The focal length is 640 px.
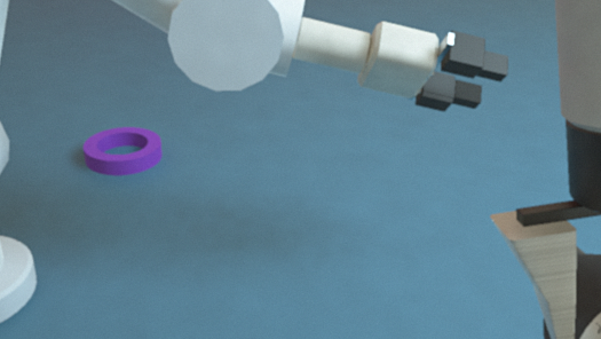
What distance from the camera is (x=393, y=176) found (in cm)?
95.2

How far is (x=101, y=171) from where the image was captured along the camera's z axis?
92.8 centimetres

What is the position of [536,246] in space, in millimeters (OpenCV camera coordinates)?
(100, 33, 273)

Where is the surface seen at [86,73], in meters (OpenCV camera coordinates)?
(-0.433, -0.194, 1.281)

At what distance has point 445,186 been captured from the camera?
0.933m

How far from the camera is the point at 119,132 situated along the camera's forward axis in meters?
0.998

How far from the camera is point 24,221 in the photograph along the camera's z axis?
81.8 centimetres

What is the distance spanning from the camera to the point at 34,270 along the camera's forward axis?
71.3 centimetres

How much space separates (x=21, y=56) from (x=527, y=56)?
1126 mm

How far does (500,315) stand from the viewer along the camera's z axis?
69.4 centimetres

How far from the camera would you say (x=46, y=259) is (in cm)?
75.2

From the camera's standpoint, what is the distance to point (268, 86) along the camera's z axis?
1252 mm

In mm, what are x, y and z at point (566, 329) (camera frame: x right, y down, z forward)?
(120, 72, 294)
